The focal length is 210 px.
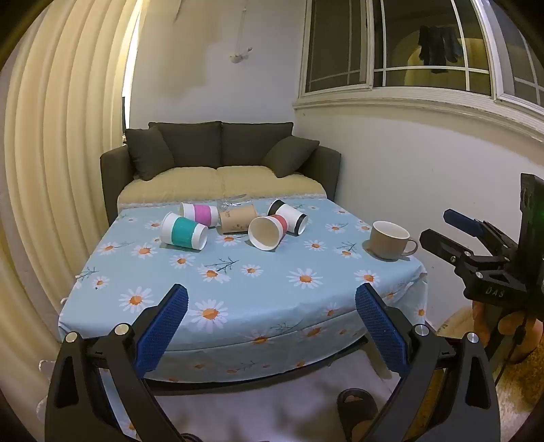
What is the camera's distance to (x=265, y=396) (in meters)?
0.482

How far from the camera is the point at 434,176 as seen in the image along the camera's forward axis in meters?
0.616

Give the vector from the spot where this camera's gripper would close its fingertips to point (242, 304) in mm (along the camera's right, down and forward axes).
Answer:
(-48, 84, 181)

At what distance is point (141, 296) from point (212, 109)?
1506 millimetres

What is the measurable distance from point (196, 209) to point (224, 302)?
264 millimetres

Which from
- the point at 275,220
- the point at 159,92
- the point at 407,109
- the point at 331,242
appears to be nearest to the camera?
the point at 275,220

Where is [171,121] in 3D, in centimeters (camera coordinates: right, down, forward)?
(-77.0, -80.1, 130.6)

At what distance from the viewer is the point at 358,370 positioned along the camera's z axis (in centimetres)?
56.5

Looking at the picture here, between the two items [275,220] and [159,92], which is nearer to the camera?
[275,220]

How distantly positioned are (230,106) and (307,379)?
1.724 meters

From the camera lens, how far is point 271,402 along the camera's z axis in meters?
0.464

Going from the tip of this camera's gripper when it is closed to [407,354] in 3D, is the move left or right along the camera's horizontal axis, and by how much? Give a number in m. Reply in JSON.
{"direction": "right", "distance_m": 0.052}

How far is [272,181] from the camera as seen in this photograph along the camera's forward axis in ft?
3.689

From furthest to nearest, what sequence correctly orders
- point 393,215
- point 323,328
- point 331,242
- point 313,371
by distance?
point 393,215, point 313,371, point 331,242, point 323,328

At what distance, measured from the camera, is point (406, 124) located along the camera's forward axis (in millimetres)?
688

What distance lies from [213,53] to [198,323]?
69.60 inches

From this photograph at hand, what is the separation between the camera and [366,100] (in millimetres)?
861

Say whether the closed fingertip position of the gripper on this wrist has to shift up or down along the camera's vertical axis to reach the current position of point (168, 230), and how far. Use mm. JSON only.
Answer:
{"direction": "up", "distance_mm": 31}

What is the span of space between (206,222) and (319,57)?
1.504 meters

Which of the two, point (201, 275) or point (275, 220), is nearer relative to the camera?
point (201, 275)

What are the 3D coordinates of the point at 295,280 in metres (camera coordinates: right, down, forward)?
(0.041, 0.096, 0.377)

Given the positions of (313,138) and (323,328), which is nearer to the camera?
(323,328)

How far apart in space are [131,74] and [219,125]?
924mm

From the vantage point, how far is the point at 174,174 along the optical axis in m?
1.090

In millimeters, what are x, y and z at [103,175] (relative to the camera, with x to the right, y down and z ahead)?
(-825, -253, 752)

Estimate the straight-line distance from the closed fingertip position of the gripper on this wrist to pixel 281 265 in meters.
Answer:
0.291

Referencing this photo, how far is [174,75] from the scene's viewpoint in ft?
3.767
